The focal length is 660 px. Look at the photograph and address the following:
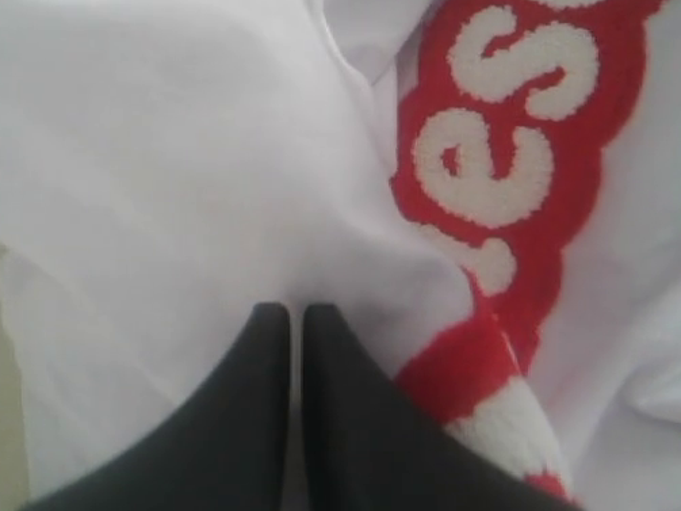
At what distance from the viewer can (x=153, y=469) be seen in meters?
0.067

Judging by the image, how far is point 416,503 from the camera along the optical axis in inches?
2.52

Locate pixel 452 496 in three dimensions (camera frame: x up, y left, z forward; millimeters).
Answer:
(-22, -10, 65)

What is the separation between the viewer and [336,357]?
9.7 centimetres

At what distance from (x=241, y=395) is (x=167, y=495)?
22 millimetres

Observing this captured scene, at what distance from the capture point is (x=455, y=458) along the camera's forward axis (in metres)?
0.072

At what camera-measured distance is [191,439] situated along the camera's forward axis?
0.074 m

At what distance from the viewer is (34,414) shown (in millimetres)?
186

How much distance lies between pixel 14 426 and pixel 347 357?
0.134m

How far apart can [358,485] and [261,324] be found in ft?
0.144

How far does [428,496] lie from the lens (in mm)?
65

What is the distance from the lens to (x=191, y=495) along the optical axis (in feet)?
0.207

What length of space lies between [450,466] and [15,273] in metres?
0.166

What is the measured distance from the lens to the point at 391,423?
0.079 m

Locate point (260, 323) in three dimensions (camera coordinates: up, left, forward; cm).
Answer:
(-1.1, 1.3, 10.8)

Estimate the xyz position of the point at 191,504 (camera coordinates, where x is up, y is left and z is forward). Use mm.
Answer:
(-22, 13, 61)
